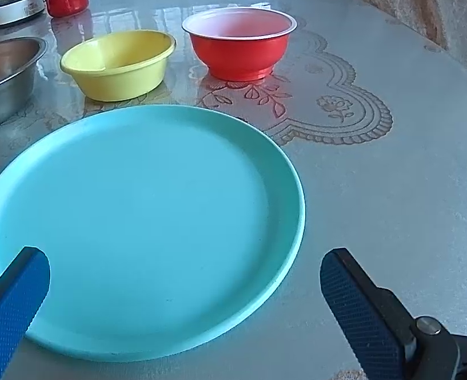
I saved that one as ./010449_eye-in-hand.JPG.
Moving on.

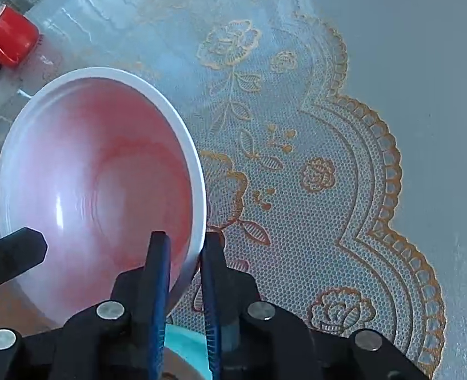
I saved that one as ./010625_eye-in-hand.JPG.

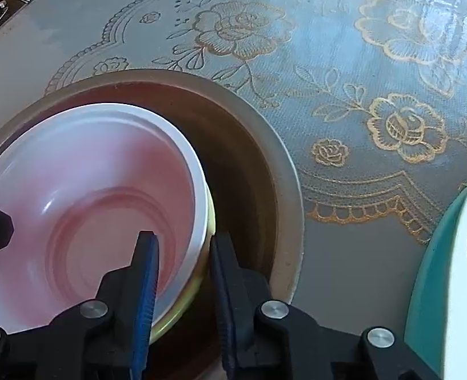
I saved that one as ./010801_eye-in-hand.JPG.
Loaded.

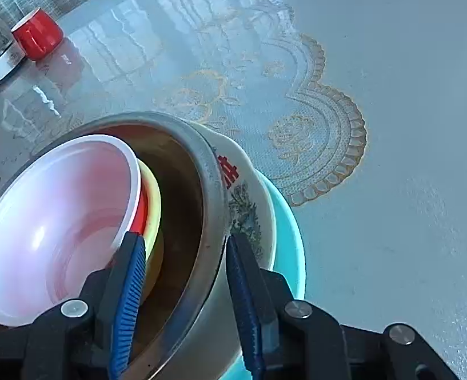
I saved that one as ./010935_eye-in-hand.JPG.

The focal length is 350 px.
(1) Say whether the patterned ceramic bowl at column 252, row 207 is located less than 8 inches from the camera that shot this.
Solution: Yes.
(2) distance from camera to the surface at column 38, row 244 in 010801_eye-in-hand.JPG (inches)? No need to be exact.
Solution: 6 inches.
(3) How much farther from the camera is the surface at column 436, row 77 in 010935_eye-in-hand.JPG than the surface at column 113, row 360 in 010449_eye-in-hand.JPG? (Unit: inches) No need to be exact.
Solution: 3 inches.
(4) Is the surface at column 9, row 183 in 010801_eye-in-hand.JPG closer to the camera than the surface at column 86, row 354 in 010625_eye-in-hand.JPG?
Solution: No.
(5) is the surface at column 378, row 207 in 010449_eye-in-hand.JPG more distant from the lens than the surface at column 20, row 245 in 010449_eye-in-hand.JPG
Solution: Yes.
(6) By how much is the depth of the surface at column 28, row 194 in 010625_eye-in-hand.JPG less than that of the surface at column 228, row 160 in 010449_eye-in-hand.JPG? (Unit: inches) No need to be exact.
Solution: 3 inches.
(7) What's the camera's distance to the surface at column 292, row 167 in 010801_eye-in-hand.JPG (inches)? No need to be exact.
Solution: 5 inches.
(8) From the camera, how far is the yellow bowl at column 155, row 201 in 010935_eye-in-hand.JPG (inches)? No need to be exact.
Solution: 6 inches.
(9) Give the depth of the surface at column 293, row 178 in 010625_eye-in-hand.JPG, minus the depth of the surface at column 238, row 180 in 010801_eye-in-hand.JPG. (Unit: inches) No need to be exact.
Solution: 2 inches.
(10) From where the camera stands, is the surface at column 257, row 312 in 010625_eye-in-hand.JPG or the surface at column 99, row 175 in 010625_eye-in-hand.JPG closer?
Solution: The surface at column 257, row 312 in 010625_eye-in-hand.JPG.
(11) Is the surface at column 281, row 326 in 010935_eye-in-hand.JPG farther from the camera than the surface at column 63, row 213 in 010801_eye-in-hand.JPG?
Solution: No.
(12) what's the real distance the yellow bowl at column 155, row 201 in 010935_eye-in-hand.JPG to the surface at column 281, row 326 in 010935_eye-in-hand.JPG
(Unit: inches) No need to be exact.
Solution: 3 inches.
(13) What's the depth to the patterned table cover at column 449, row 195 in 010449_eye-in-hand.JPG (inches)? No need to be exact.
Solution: 9 inches.
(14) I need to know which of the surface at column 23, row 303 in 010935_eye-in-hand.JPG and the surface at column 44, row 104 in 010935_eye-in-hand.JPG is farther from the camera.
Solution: The surface at column 44, row 104 in 010935_eye-in-hand.JPG.
